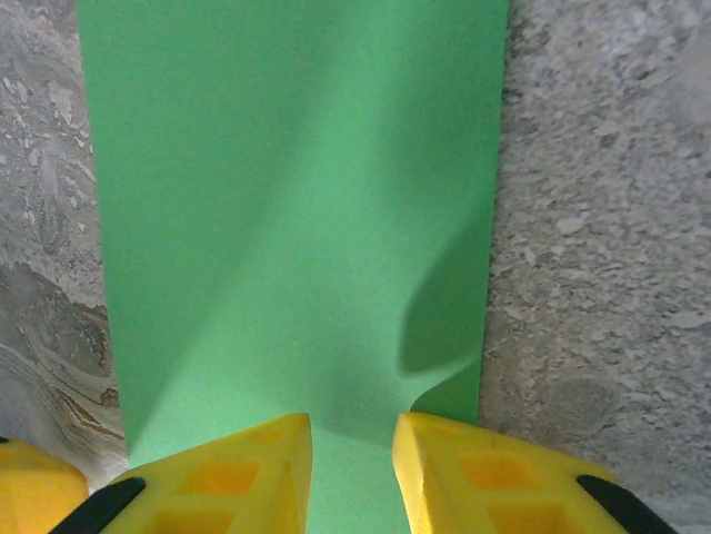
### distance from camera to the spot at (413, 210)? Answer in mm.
78

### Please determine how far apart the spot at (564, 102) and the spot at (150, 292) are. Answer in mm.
103

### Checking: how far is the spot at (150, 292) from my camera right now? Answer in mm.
113

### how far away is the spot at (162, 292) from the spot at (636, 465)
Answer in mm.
108

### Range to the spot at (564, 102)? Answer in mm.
66

